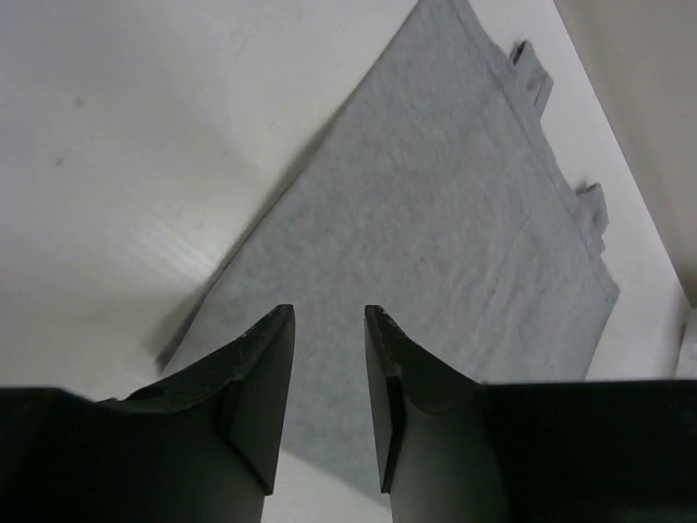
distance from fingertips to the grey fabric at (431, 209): 15.9 centimeters
